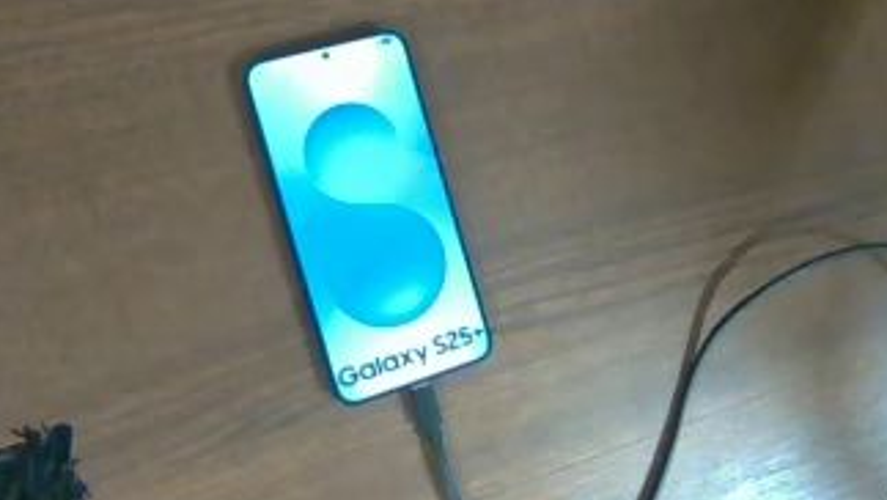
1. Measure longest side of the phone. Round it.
approx. 0.16 m
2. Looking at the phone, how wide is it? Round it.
approx. 0.08 m
